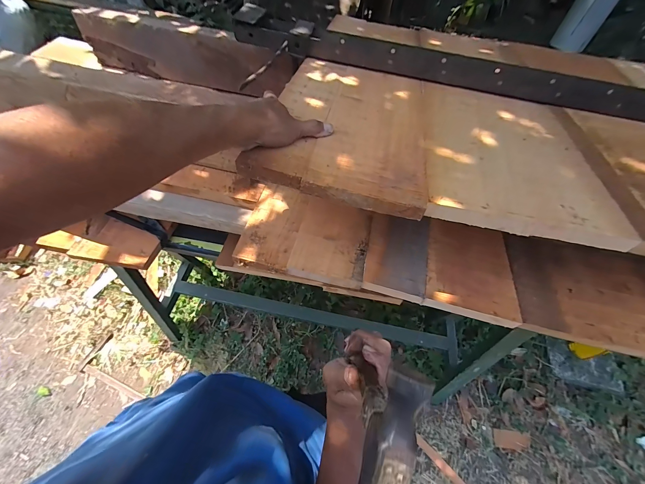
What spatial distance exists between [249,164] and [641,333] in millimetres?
608

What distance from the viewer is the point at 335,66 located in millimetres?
526

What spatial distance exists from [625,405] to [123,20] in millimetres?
2301

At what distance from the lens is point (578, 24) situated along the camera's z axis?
1207 mm

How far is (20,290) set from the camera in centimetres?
152.2

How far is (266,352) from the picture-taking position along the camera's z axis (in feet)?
4.214

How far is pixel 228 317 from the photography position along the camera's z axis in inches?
54.07

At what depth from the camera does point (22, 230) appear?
155 millimetres

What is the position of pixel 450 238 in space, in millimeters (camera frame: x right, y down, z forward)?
(225, -6, 484)

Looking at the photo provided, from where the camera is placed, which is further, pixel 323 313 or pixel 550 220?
pixel 323 313

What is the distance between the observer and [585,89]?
0.506 metres

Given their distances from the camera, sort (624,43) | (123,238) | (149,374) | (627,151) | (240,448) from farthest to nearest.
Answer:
(624,43)
(149,374)
(123,238)
(627,151)
(240,448)

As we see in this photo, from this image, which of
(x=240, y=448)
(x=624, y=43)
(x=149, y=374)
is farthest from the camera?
(x=624, y=43)

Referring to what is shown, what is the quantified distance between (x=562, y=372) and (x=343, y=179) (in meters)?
1.612

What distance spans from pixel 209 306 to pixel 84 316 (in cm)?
67.0

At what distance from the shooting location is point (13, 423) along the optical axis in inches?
47.92

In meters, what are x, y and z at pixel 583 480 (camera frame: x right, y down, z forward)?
(1.038, 0.946, 1.096)

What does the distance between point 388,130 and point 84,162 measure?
35.7 centimetres

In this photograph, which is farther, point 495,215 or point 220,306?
point 220,306

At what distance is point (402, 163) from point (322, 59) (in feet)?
1.068

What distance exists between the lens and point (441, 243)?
478 millimetres

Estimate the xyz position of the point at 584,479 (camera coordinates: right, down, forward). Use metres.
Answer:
(1.042, 0.944, 1.097)

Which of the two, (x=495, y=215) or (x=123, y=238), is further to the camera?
(x=123, y=238)
